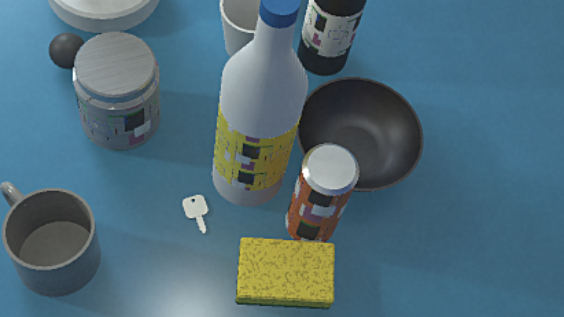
**Question:** Who is nearer to the camera, the bowl at 364,129 or point 74,283?
(A) the bowl at 364,129 (B) point 74,283
**Answer:** B

**Question:** How far does point 95,41 lie from the point of view of this shot?
(A) 6.4 in (B) 10.8 in (C) 30.8 in (D) 18.3 in
**Answer:** C

**Question:** How far is point 244,247 from where the picture was taken?
(A) 31.3 in (B) 11.1 in (C) 18.7 in (D) 6.7 in
**Answer:** A

